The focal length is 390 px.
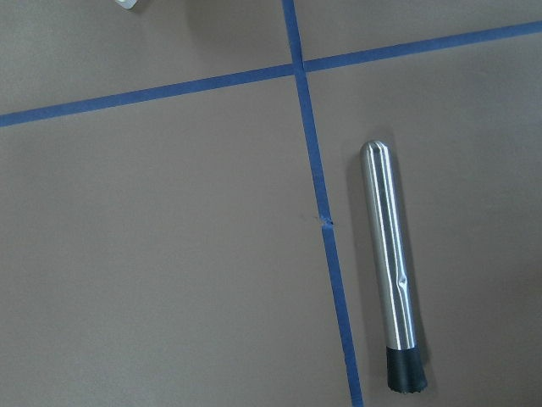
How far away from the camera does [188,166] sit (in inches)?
13.57

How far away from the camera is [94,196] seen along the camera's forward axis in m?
0.345

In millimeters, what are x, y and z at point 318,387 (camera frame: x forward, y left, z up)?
(351, -41, -161)

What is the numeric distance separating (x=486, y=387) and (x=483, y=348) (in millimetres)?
36

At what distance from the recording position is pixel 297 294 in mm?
348

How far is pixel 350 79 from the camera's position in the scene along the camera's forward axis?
13.50 inches

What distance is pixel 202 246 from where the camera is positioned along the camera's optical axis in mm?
347

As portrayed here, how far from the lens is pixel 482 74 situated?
34.3cm

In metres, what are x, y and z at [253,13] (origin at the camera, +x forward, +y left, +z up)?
(0.341, 0.015, 0.166)

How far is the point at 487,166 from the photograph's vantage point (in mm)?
345

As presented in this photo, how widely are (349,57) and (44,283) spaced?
1.093 ft

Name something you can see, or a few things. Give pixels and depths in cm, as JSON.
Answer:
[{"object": "steel muddler", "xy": [392, 270], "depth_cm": 33.2}]

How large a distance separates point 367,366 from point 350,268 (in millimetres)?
89

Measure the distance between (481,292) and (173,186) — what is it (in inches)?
11.32

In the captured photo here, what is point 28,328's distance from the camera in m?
0.348
